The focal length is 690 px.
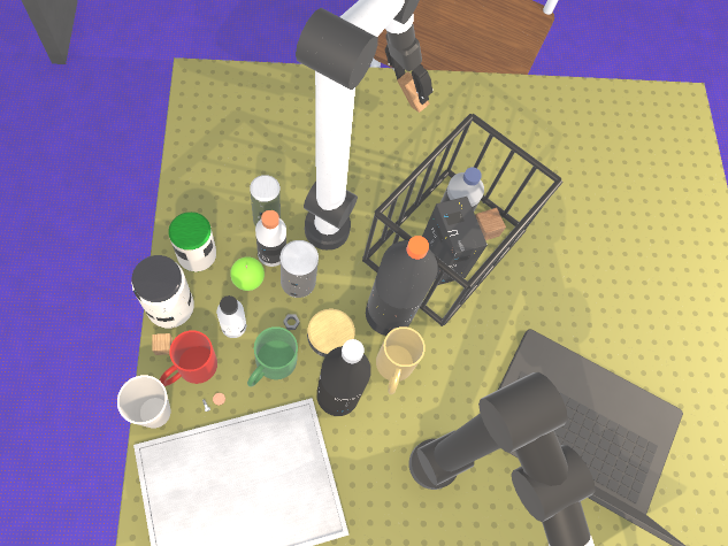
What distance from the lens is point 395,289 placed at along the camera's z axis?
1.06 meters

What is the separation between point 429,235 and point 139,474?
659 millimetres

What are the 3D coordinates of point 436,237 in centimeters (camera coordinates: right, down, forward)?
(13.0, -6.4, 124.9)

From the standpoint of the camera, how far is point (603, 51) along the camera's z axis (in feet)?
8.68

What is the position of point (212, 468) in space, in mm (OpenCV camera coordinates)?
(-256, 330, 1146)

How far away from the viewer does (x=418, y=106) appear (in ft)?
4.55

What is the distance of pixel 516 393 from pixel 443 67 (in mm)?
1440

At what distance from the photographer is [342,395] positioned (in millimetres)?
1045

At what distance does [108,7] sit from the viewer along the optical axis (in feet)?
8.19

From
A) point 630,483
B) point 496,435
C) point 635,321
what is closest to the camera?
point 496,435

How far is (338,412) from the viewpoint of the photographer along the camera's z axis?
1.17 meters

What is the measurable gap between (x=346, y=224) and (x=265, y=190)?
0.18 metres

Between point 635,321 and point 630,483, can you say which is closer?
point 630,483

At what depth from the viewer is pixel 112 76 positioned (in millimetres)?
2386

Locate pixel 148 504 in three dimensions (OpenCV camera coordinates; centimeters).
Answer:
(-35.3, 37.9, 110.8)

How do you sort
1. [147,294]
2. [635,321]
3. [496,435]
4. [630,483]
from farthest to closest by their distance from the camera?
1. [635,321]
2. [630,483]
3. [147,294]
4. [496,435]

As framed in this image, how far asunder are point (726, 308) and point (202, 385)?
1001 mm

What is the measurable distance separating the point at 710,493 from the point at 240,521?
809mm

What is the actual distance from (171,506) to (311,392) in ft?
0.98

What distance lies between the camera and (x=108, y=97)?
2.35 metres

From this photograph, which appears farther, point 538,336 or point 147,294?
point 538,336

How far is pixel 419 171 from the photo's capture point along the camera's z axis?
116.8 cm
